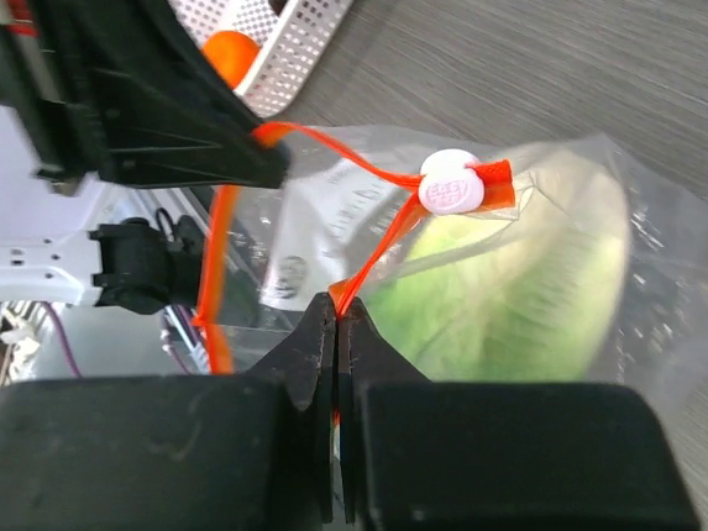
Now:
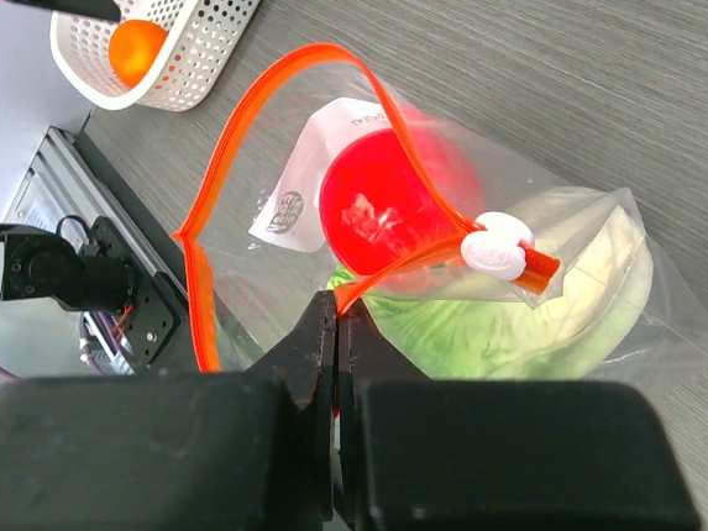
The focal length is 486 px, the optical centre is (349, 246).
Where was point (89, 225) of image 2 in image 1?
[174, 221]
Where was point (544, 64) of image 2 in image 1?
[640, 78]
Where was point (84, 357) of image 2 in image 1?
[166, 347]
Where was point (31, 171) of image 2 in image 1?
hidden
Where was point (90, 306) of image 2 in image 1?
[173, 300]
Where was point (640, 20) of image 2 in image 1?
out of view
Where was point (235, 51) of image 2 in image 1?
[320, 61]
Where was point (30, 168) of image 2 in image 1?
hidden
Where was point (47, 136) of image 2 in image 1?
hidden
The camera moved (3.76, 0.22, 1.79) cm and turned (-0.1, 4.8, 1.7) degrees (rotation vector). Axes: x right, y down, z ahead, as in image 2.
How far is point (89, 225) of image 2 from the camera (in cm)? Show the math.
Same point in image 1: (174, 221)
Lens distortion: small
Corrected for the turn = (174, 221) rotated by (0.1, -4.8, -1.7) degrees = (126, 225)
Disparity in x = 126 - 89 = 37 px
Pixels from centre = 126 - 349 = -223 px
Depth = (focal length · move right - pixels from centre · move ahead) / disparity = (486 · 3.76 - (-223) · 1.79) / 37 = (1827.36 - (-399.17)) / 37 = 2226.53 / 37 = 60.2 cm
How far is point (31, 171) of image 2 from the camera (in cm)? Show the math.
Same point in image 1: hidden, so can't triangulate
Depth by eye ≈ 71.1 cm
